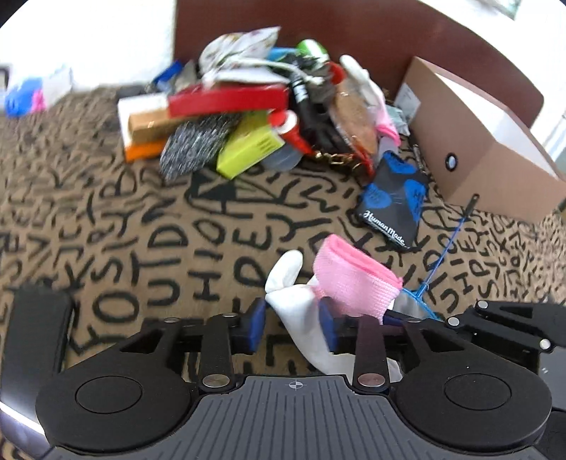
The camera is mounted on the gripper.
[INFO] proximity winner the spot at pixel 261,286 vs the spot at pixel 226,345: The spot at pixel 226,345.
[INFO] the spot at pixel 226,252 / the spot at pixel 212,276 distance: 24 millimetres.
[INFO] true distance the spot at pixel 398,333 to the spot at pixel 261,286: 122 millimetres.
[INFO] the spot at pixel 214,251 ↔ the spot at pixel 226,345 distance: 134 millimetres.
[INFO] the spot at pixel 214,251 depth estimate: 202 millimetres.
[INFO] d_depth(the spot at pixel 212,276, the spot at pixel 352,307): 44 millimetres.
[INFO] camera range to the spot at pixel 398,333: 89 millimetres.
